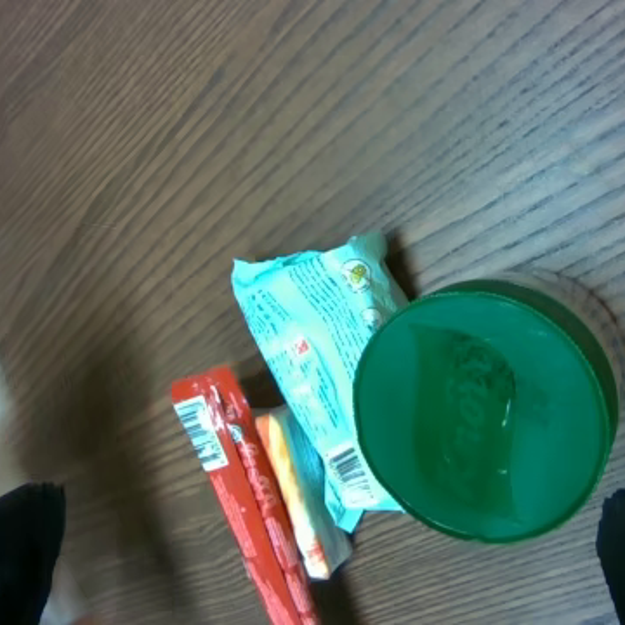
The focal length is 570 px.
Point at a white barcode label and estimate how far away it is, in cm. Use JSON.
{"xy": [193, 410], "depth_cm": 24.8}
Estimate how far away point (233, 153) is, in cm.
27.0
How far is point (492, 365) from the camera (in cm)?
13.8
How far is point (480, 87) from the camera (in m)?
0.21
